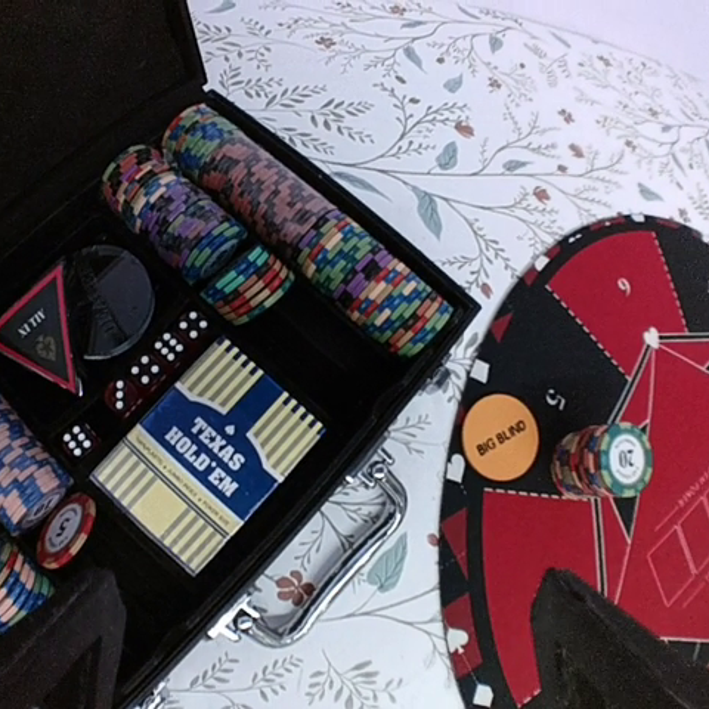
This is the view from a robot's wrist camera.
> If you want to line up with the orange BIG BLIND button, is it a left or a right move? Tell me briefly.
Right, I think.
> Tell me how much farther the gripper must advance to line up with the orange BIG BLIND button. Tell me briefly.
The orange BIG BLIND button: 15.7 cm.
